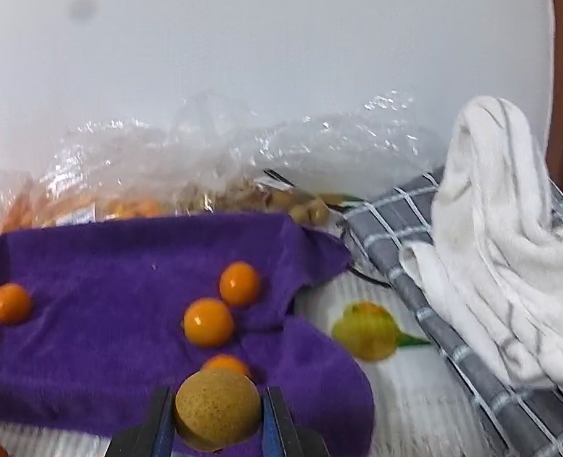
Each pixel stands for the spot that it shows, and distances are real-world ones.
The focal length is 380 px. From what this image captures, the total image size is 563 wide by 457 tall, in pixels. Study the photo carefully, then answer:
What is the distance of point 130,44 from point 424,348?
1.456 ft

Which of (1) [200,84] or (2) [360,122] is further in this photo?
(1) [200,84]

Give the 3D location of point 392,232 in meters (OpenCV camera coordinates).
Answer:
(0.096, 0.001, 0.321)

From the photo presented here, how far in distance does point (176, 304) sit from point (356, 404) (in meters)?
0.170

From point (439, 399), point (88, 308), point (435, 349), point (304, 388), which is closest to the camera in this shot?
point (304, 388)

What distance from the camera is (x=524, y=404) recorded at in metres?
0.175

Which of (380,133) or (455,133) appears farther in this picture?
(455,133)

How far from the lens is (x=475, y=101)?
292 millimetres

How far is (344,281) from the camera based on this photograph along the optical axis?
324 mm

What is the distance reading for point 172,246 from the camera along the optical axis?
0.353 metres

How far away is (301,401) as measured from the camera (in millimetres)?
176

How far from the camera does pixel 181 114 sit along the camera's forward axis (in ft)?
1.245

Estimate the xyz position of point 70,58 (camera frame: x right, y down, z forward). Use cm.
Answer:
(-25.3, -23.3, 39.9)

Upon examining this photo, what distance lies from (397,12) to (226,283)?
1.237ft

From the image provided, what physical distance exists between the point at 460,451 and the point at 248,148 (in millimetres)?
296

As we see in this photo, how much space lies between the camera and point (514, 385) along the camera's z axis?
18.6 centimetres

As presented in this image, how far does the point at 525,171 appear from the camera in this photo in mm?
228

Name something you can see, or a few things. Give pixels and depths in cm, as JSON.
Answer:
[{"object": "tan fruit", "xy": [217, 409], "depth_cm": 9.5}, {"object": "purple towel", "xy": [110, 276], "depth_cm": 32.5}]
